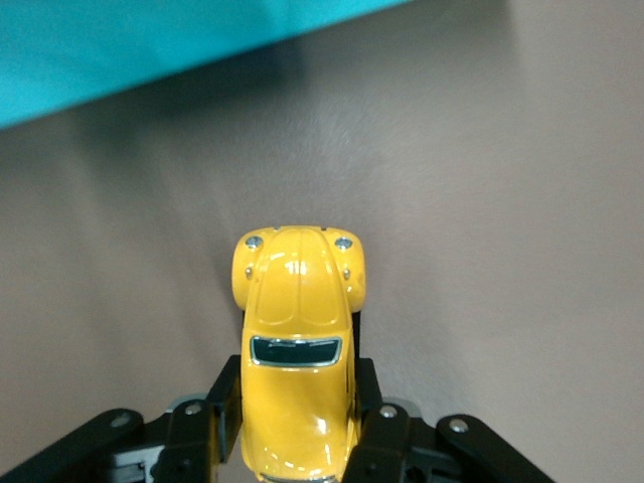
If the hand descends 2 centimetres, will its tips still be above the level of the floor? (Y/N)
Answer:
Y
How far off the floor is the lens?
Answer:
It's 19.1 centimetres up.
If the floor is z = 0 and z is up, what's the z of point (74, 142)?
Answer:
It's 0.0 centimetres up.
